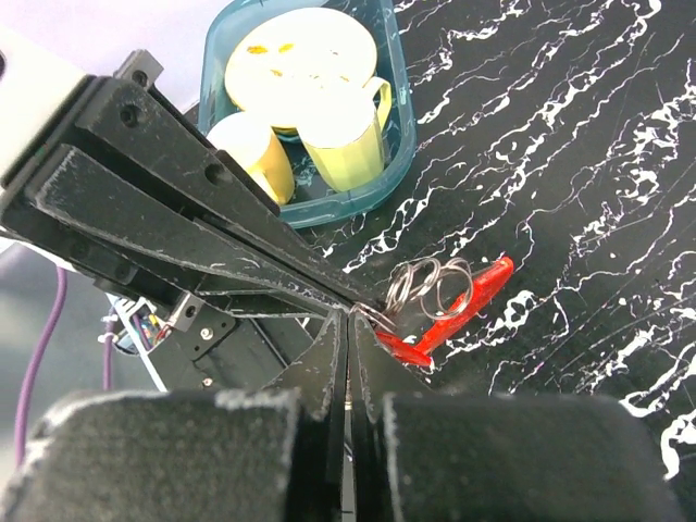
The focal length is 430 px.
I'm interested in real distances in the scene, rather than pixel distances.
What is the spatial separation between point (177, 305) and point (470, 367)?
1.013ft

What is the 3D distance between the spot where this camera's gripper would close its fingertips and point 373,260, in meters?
0.34

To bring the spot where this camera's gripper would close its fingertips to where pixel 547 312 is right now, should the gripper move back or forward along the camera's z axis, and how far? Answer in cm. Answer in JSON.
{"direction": "forward", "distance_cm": 27.4}

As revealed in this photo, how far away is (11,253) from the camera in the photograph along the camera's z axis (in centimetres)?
61.3

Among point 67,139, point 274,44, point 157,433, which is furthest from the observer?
point 274,44

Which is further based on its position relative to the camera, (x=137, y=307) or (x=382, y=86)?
(x=137, y=307)

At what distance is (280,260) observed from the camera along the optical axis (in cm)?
15.7

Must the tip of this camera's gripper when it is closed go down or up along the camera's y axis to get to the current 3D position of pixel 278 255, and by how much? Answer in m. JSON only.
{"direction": "up", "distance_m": 0.023}

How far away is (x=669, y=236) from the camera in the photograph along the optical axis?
1.394 feet

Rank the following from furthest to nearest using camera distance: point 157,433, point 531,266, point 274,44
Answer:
point 274,44, point 531,266, point 157,433

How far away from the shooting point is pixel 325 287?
161mm

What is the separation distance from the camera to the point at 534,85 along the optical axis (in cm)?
52.6

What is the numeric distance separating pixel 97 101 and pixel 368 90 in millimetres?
352

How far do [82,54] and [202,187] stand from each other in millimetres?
575

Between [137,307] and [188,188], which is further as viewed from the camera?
[137,307]

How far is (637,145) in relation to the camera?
468mm

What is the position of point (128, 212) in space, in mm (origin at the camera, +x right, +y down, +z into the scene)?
(-74, -18, 140)

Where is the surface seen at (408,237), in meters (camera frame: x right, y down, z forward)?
(0.064, -0.032, 0.488)

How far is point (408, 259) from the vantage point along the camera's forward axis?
18.78 inches

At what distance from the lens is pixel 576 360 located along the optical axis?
15.83 inches

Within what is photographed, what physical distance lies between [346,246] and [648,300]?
12.33 inches

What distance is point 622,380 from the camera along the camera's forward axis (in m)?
0.39

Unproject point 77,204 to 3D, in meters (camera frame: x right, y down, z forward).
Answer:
(-0.086, -0.019, 0.131)

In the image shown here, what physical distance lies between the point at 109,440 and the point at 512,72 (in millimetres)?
614

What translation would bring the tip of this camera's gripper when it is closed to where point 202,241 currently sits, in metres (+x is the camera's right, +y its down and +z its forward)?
(-0.051, -0.028, 0.001)

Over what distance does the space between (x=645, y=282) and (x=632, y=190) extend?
0.339ft
